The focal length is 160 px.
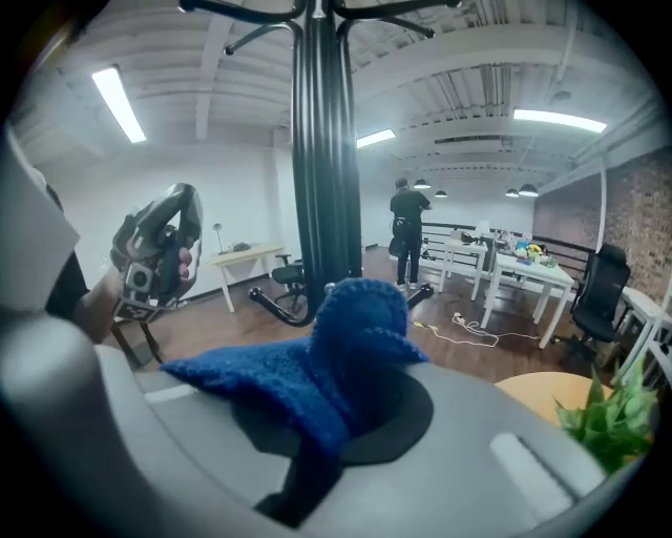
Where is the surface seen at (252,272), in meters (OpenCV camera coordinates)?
(-1.806, 0.158, 3.057)

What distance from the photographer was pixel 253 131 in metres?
2.270

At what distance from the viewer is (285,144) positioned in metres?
2.681

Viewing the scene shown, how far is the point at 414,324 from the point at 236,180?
361.1cm

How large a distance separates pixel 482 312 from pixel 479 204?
5352 mm

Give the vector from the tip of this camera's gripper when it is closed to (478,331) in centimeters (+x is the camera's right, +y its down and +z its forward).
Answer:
(154.6, 68.3, 123.3)

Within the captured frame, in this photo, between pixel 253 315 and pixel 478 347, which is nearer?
pixel 478 347

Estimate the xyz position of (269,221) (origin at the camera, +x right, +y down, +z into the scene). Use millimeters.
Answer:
(-1432, -900, 3030)

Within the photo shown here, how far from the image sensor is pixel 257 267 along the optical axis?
10.194ft

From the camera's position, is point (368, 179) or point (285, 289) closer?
point (285, 289)

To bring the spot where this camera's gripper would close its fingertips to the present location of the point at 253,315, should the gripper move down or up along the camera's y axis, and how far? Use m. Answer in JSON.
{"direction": "down", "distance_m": 0.635}

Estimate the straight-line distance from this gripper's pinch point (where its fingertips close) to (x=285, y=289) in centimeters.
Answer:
281.1

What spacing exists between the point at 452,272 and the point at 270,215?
13.029ft

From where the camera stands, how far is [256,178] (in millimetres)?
2630

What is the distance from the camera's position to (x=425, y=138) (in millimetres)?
2609

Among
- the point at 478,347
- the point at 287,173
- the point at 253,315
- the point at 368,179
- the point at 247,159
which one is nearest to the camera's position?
the point at 478,347

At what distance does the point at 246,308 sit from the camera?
2120mm

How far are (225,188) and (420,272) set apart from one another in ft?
13.553

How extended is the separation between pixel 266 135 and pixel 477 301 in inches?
186.22

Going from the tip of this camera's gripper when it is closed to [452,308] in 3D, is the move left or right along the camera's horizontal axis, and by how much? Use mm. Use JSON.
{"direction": "right", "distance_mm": 1532}

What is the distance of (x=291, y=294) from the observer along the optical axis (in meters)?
2.378

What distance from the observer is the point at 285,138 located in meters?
2.632

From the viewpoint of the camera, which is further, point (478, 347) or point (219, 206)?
point (219, 206)

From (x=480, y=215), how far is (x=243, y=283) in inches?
308.31

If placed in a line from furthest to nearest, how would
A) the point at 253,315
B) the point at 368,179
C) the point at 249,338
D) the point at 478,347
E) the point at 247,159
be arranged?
the point at 368,179 > the point at 247,159 > the point at 253,315 > the point at 249,338 > the point at 478,347

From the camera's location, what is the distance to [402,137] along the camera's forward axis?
2953 millimetres

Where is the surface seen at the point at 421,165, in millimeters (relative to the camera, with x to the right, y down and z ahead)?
(2755, -3335, 4438)
